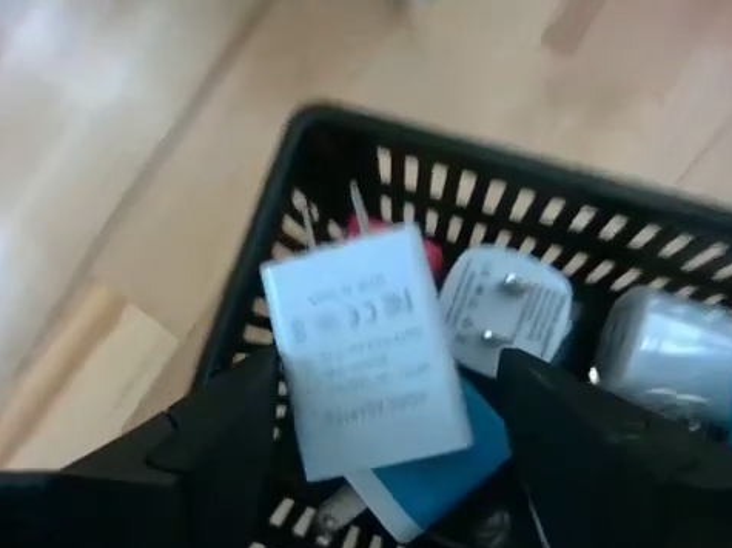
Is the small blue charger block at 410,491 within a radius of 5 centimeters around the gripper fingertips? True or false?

True

